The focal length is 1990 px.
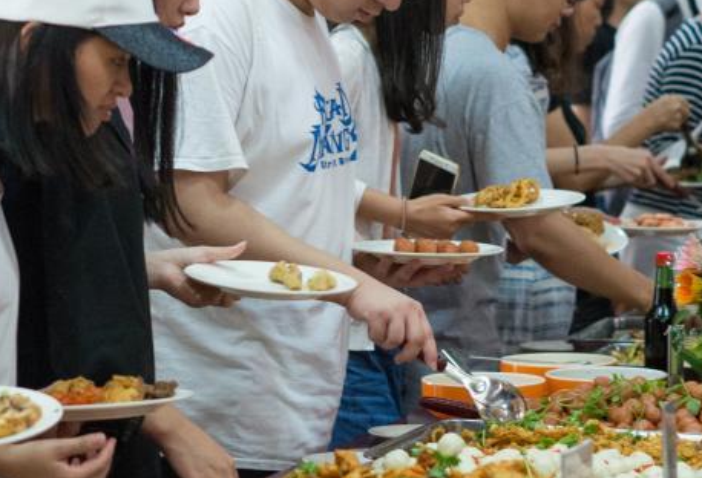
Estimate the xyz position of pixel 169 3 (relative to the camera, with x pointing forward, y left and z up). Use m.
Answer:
(2.45, 0.22, 0.29)

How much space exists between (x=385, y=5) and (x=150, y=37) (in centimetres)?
69

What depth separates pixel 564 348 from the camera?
3.47 m

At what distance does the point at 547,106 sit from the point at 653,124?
1.11ft

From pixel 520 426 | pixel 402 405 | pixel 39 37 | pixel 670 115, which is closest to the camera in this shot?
pixel 39 37

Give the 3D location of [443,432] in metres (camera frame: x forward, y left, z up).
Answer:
(2.63, -0.12, -0.26)

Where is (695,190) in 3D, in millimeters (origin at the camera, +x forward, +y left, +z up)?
(4561, -786, 110)

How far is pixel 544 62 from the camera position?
4.23 meters

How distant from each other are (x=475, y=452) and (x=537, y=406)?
0.46 meters

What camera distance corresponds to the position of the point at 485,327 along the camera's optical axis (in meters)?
3.58

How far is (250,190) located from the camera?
2.75 m

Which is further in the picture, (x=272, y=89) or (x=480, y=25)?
(x=480, y=25)

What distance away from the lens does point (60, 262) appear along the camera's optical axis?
2191 mm

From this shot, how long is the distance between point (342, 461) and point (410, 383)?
3.64 ft

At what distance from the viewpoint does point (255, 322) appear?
2.66m

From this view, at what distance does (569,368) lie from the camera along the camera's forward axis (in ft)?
10.2

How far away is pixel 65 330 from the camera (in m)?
2.21

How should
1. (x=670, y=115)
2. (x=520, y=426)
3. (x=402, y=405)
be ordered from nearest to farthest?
(x=520, y=426) < (x=402, y=405) < (x=670, y=115)

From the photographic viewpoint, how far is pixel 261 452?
2.65 meters

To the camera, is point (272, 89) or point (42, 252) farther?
point (272, 89)

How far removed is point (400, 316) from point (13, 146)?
59 cm

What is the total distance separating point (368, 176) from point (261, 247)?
63cm
